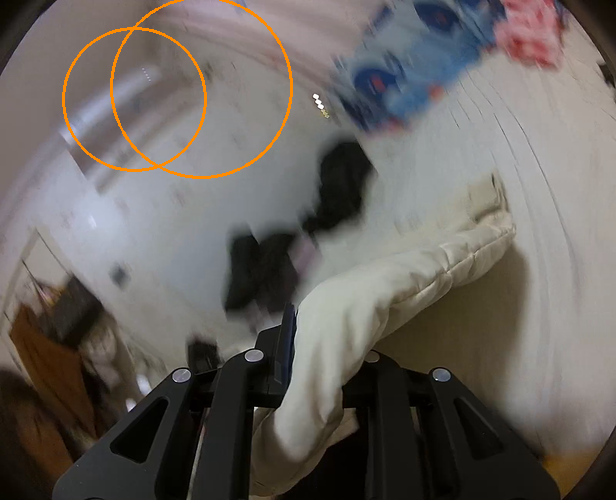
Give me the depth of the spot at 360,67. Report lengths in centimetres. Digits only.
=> 90.0
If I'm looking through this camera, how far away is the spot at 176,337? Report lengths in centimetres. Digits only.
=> 103.7
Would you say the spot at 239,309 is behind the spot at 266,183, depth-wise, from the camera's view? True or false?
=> False.
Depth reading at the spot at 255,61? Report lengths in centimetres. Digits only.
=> 125.8
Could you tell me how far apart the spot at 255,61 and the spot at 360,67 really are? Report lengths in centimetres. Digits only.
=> 84.5
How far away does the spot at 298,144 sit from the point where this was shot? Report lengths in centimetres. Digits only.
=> 157.5
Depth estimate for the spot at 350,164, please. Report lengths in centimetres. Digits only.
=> 106.1
